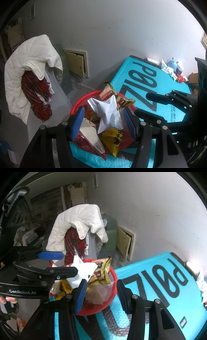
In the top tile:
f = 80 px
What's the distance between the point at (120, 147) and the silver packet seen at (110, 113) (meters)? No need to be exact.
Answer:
0.09 m
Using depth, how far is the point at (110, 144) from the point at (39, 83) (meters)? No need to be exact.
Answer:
0.53 m
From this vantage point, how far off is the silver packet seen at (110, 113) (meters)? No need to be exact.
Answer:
0.13 m
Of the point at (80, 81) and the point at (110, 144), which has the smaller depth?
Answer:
the point at (110, 144)
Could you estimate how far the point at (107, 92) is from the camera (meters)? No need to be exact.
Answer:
0.19 m
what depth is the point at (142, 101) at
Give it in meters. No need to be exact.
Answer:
0.29 m
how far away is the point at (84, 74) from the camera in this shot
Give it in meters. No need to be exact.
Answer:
1.00 m
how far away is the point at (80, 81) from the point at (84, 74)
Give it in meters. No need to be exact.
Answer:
0.21 m
